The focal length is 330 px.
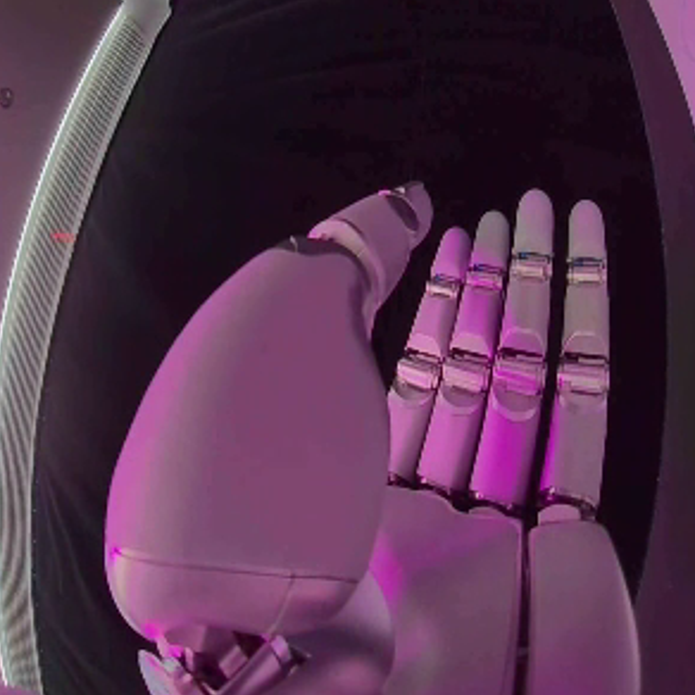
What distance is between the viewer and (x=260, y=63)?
79.7 centimetres

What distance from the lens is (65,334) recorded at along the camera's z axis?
946 mm

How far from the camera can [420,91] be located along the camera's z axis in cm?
62.9

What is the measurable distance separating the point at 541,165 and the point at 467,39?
330mm

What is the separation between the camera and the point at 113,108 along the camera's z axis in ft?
3.339

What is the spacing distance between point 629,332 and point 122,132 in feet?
5.445

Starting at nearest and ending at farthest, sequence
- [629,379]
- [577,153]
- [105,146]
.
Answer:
[629,379], [577,153], [105,146]

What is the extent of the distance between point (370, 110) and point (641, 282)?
0.632 meters

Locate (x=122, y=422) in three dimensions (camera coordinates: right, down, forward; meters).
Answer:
(-0.636, 0.187, 0.797)

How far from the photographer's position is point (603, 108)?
0.490 metres

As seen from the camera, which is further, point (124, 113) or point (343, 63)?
point (124, 113)

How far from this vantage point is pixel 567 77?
0.521m

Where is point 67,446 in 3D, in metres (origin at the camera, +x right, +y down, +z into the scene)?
(-0.961, 0.306, 0.872)

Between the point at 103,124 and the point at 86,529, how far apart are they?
1.245m

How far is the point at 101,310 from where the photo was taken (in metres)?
0.887

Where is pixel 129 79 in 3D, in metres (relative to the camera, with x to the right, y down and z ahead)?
(-0.979, -0.916, 1.042)

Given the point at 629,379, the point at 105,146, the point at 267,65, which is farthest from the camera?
the point at 105,146

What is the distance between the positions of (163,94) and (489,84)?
3.688 feet

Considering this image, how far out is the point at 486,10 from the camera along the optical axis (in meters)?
0.596

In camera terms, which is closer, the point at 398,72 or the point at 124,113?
the point at 398,72

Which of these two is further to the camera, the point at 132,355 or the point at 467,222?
the point at 132,355

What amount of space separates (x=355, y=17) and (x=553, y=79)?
54.3cm

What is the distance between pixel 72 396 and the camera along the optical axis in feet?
2.920
